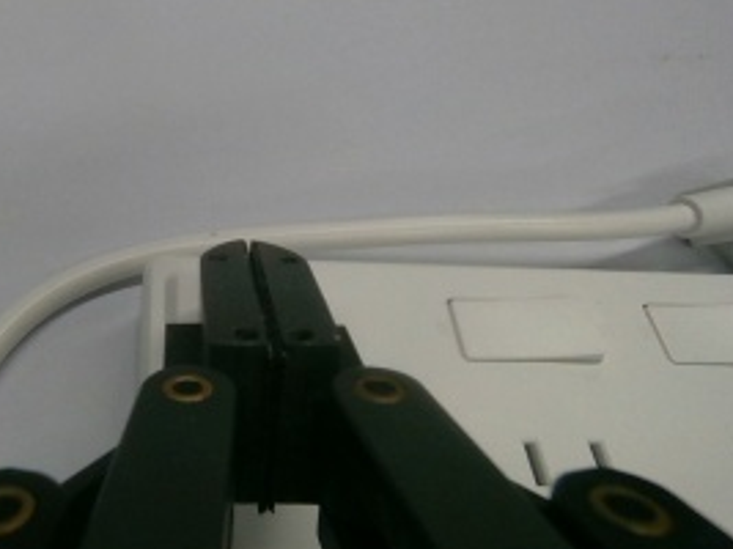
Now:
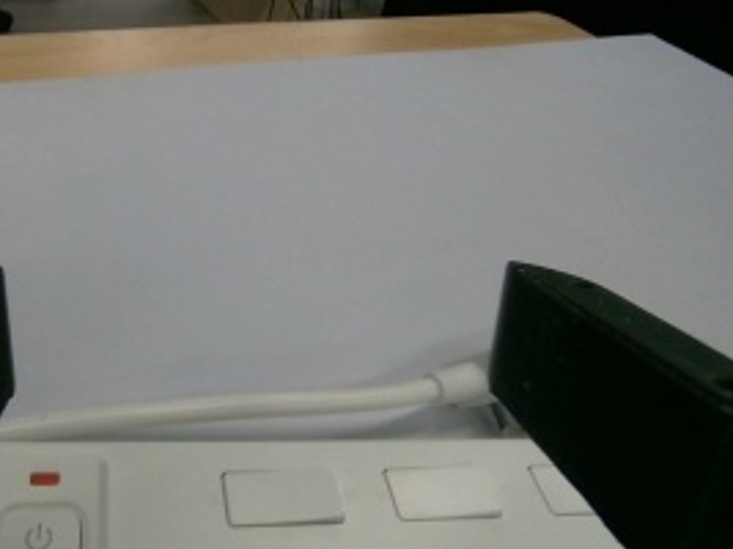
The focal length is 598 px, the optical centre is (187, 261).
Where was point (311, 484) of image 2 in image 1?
[558, 317]
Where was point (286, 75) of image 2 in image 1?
out of view
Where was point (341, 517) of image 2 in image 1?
[599, 356]
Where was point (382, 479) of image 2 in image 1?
[644, 315]
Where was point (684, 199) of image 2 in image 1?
out of view
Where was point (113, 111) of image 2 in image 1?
out of view
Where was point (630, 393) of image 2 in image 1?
on the gripper
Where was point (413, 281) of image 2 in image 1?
[623, 99]
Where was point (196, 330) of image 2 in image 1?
[369, 149]
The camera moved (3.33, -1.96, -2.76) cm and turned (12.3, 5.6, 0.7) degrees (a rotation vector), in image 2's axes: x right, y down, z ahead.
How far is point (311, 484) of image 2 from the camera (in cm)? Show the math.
Match in image 1: (558, 317)
Lens distortion: small
Without the rotation = (558, 317) rotated by (-12.3, -5.6, -0.7) degrees = (496, 440)
Shift in x = 496 - 311 = 185 px
Pixels from centre = 496 - 187 = 309 px
Depth = (focal length · move right - pixels from centre · move ahead) / shift = (598 · 3.33 - 309 · (-2.76)) / 185 = (1991.34 - (-852.84)) / 185 = 2844.18 / 185 = 15.4 cm
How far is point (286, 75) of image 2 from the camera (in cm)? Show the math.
Match in image 1: out of view, so can't triangulate
Estimated depth ≈ 37.0 cm
